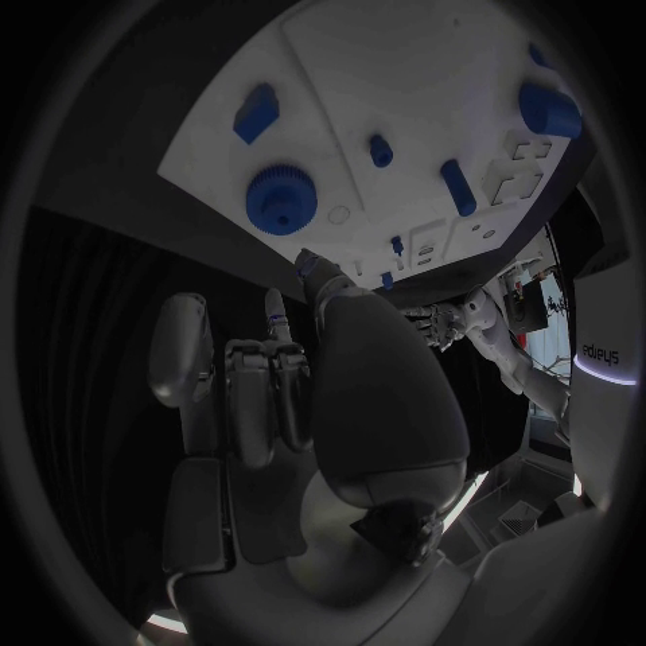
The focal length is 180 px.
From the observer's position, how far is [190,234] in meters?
0.16

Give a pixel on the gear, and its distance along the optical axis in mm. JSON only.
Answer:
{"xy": [280, 198], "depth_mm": 124}

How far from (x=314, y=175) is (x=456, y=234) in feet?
0.74

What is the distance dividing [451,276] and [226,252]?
51.5 cm

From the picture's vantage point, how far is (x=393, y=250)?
0.25 meters

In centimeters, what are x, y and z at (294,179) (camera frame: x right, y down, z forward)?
(-1.8, -8.4, 11.7)

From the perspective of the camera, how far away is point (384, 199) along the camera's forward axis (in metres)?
0.14

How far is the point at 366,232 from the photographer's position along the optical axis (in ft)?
0.68

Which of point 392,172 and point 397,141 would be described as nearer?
point 397,141

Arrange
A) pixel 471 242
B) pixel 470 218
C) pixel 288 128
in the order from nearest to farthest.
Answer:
1. pixel 288 128
2. pixel 470 218
3. pixel 471 242

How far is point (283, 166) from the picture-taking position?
11.4 centimetres

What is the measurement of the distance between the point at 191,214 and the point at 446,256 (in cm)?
37.7

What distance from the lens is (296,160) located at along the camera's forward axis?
11.4 centimetres

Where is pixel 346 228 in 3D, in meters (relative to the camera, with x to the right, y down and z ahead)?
(0.032, -0.086, 0.196)

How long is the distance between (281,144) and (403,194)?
0.11 meters

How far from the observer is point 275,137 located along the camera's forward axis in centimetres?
9.5

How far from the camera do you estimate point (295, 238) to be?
19.8cm

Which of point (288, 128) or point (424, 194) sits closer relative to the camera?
point (288, 128)
